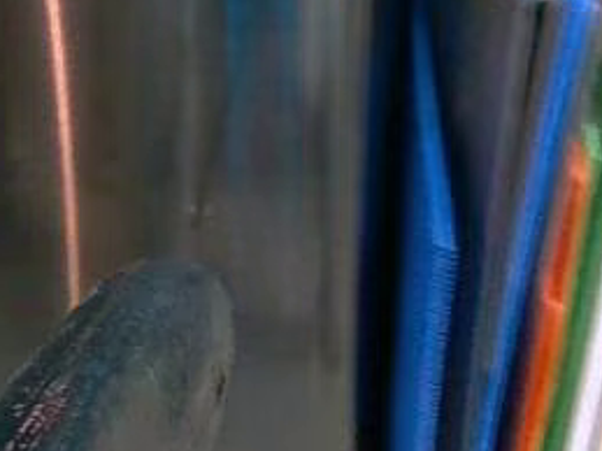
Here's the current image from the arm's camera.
How far from the camera would you say the surface at <163, 396> is, in cm? Approx. 8.3 centimeters
How far off is the surface at <173, 384> from whoever took this picture, in cm? Approx. 8.6 centimeters
What depth would a depth sensor at the camera report for the surface at <191, 396>, in cm? Approx. 9.0 centimeters
The surface at <198, 296> and the surface at <442, 412>: which of them is farther from the lens? The surface at <442, 412>
How far into the scene is the surface at <468, 328>, counting from the camera, in cm? Approx. 47.0 centimeters
Quick one: depth of the surface at <414, 445>, in cm? Approx. 51.7 centimeters
Give an estimate of the distance between the surface at <163, 396> and the surface at <442, 412>. (in cm) Approx. 44.4 centimeters
